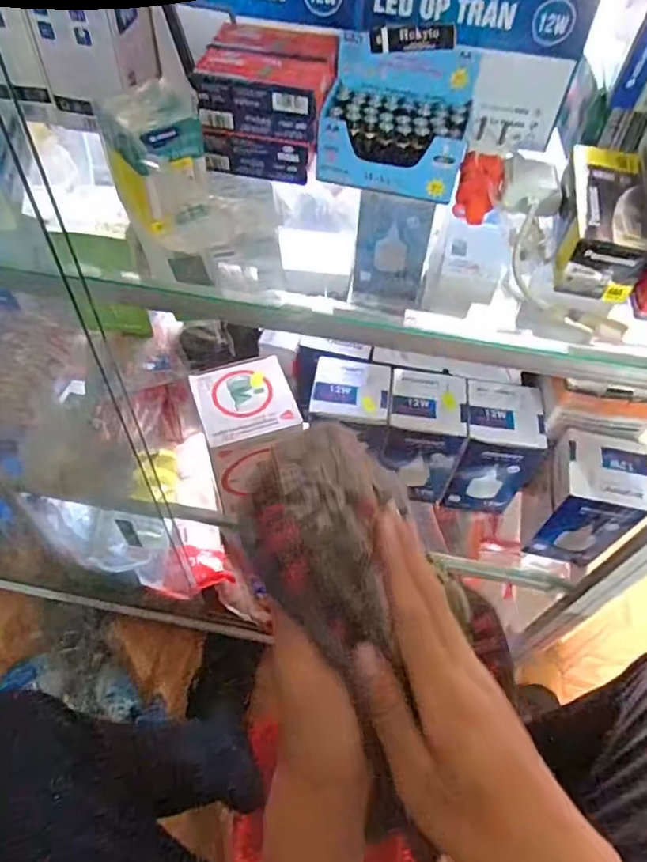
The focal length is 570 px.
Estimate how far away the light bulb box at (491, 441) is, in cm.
68.2
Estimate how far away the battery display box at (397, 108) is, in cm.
47.5
